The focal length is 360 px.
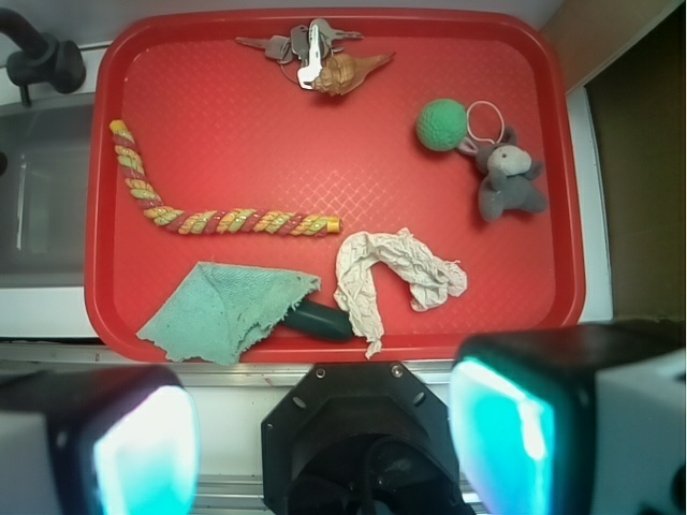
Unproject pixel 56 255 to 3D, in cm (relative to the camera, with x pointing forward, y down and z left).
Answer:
(29.1, -0.6, 23.2)

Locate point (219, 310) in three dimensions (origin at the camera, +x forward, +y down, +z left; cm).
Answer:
(27.0, 3.7, 8.2)

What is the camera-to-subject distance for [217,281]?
27.3 cm

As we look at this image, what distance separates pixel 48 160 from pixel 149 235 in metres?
0.123

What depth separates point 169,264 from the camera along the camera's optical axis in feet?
0.943

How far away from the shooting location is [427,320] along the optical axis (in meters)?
0.287

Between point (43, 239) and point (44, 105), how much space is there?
0.125 metres

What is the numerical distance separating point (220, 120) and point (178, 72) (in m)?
0.060

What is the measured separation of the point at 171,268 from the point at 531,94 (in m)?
0.353

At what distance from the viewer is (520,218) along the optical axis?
0.300m

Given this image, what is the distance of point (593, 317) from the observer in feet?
0.976

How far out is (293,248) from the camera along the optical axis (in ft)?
0.952

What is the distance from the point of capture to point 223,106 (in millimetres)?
299

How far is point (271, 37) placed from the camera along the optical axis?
304 mm

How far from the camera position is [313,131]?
29.9 centimetres

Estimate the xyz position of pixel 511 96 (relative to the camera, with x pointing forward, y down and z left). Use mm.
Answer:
(309, -151, -168)

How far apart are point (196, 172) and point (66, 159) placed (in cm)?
12.3

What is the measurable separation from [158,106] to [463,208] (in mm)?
275
